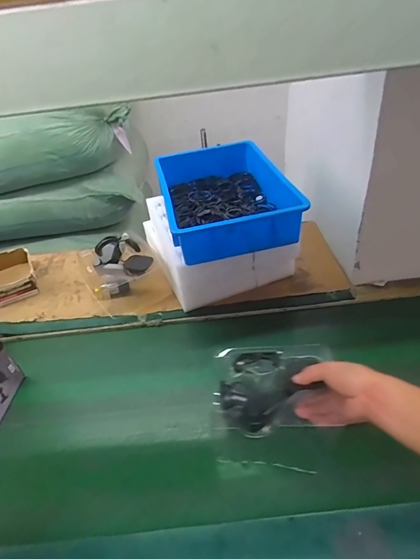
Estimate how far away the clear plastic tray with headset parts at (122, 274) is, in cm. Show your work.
Opposite edges: (103, 238), (143, 316)
Actual span ≈ 21.1 cm
Span in pixels = √((143 − 103)² + (316 − 238)²) = 88 px
Focal length ≈ 370 px
Depth = focal length × actual span ÷ span in pixels = 370 × 21.1 ÷ 88 = 88.7 cm
